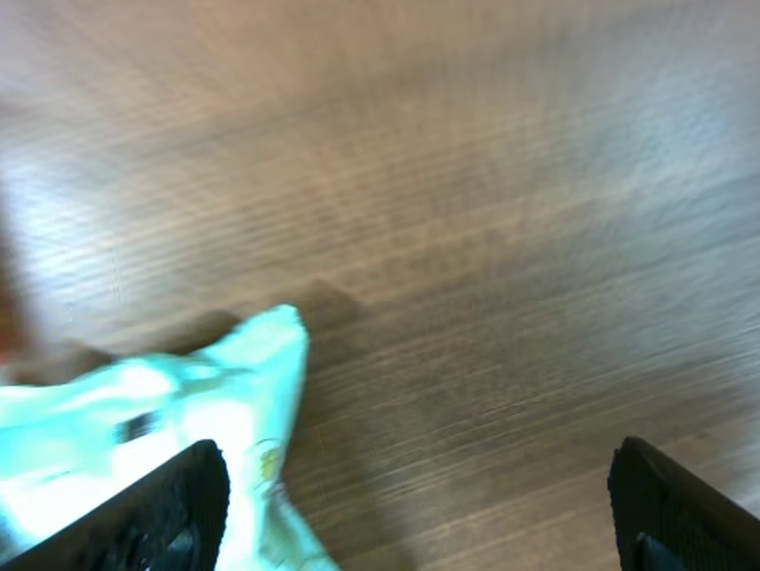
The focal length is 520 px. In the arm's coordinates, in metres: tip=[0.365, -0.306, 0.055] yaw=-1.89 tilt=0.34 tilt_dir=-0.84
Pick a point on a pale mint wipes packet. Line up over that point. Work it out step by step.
Pale mint wipes packet: at (55, 444)
Spot straight below the gripper: (382, 362)
Offset right in the picture ≈ -0.083 m
Offset up in the picture ≈ -0.013 m
Picture right, in the arm's axes = (cos(yaw), sin(yaw)) = (cos(-1.89), sin(-1.89)) = (-0.314, -0.949)
Picture up, in the arm's axes = (-sin(yaw), cos(yaw)) = (0.949, -0.314)
Move = offset right · picture right + offset up · picture up = -0.083 · (-0.314, -0.949) + (-0.013) · (0.949, -0.314) = (0.014, 0.083) m
Target = tip + move = (0.365, -0.306) + (0.014, 0.083) = (0.379, -0.223) m
Length of the move = √(0.014² + 0.083²) = 0.084 m
Lined up before moving (within 0.02 m)? 0.084 ≥ 0.02, so no
